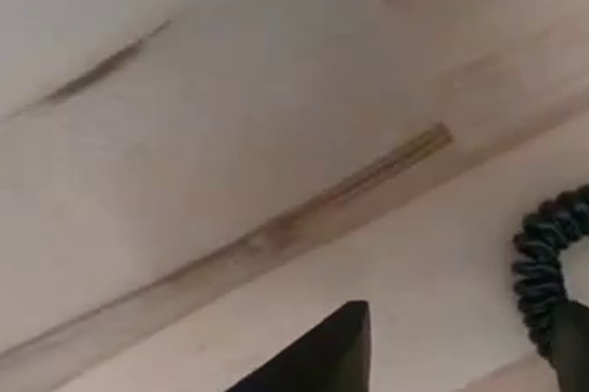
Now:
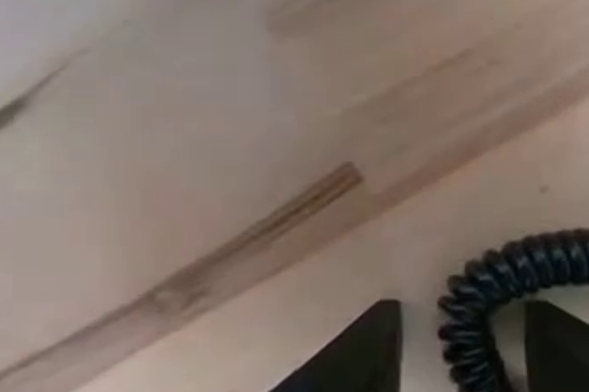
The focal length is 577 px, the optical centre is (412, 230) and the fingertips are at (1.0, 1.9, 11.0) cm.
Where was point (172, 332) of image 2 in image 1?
[263, 274]
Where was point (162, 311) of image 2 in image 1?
[254, 255]
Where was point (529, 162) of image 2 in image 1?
out of view
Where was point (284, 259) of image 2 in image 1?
[376, 208]
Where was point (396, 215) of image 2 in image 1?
[480, 173]
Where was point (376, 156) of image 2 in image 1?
[466, 119]
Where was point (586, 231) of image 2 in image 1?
out of view
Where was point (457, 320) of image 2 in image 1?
[529, 256]
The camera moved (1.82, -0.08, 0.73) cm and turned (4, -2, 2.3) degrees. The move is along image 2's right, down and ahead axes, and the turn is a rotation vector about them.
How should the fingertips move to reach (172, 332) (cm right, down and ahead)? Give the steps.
Same point in image 1: (263, 274)
Lens distortion: small
Corrected for the turn = (263, 274) rotated by (-4, 2, -2.3) degrees = (286, 320)
Shift in x = 286 - 172 = 114 px
Pixels from centre = 286 - 412 = -126 px
Depth = (focal length · move right - pixels from centre · move ahead) / shift = (577 · 1.82 - (-126) · 0.73) / 114 = (1050.14 - (-91.98)) / 114 = 1142.12 / 114 = 10.0 cm
Right of the camera = (x - centre x) · depth / focal length = (172 - 412) · 10.0 / 577 = -4.2 cm
Down from the camera = (y - centre y) · depth / focal length = (332 - 230) · 10.0 / 577 = 1.8 cm
Offset = (right, down, depth) - fingertips = (-4.2, 1.8, 10.0) - (1.0, 1.9, 11.0) = (-5.2, -0.1, -1.0) cm
Between the fingers? no
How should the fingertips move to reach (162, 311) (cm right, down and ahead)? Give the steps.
Same point in image 1: (254, 255)
Lens distortion: small
Corrected for the turn = (254, 255) rotated by (-4, 2, -2.3) degrees = (277, 301)
Shift in x = 277 - 162 = 115 px
Pixels from centre = 277 - 412 = -135 px
Depth = (focal length · move right - pixels from centre · move ahead) / shift = (577 · 1.82 - (-135) · 0.73) / 115 = (1050.14 - (-98.55)) / 115 = 1148.69 / 115 = 10.0 cm
Right of the camera = (x - centre x) · depth / focal length = (162 - 412) · 10.0 / 577 = -4.3 cm
Down from the camera = (y - centre y) · depth / focal length = (311 - 230) · 10.0 / 577 = 1.4 cm
Offset = (right, down, depth) - fingertips = (-4.3, 1.4, 10.0) - (1.0, 1.9, 11.0) = (-5.3, -0.5, -1.0) cm
Between the fingers? no
